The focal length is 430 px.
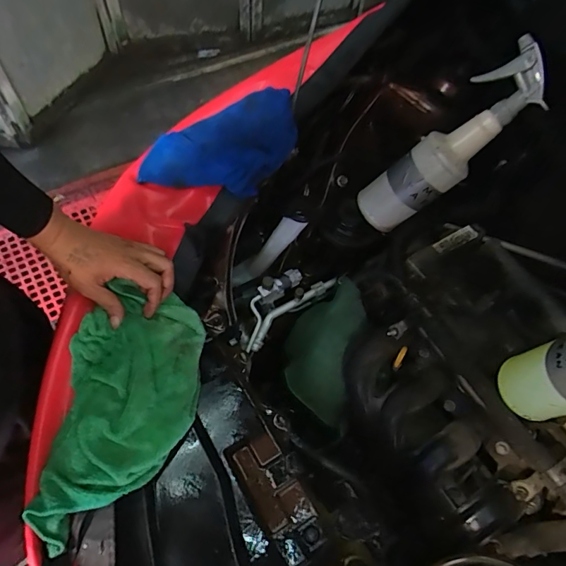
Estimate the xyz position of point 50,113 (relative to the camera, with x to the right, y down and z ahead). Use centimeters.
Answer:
(-90.7, -66.2, 167.3)

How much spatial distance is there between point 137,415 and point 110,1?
1.92m

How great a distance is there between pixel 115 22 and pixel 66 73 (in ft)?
1.06

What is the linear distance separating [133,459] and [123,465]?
0.037ft

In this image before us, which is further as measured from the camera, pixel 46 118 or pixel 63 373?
pixel 46 118

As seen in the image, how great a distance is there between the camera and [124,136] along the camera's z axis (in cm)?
181.1

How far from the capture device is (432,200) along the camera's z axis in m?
0.64

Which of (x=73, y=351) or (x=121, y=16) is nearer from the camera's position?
(x=73, y=351)

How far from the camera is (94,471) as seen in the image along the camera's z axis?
0.45 meters

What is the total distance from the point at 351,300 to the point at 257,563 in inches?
13.92

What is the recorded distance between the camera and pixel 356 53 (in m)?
0.67

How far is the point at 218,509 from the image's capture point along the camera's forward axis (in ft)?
1.61

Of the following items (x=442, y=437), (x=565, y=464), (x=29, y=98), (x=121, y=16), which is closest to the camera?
(x=565, y=464)

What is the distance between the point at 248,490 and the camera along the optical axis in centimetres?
52.6

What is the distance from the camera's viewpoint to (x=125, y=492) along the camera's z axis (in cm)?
45.7

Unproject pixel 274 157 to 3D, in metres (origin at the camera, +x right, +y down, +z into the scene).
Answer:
(-0.012, -0.182, 0.622)

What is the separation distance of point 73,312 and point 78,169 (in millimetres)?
1374

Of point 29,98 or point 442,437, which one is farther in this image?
point 29,98

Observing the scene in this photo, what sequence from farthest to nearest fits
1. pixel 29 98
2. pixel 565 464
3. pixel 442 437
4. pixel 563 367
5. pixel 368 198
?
1. pixel 29 98
2. pixel 368 198
3. pixel 442 437
4. pixel 565 464
5. pixel 563 367

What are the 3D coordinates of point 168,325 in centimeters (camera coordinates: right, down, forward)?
(-14.8, 5.5, 55.4)

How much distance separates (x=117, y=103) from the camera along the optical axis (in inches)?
71.03

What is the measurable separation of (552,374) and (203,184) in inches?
19.76

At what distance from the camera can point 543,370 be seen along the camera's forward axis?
483mm
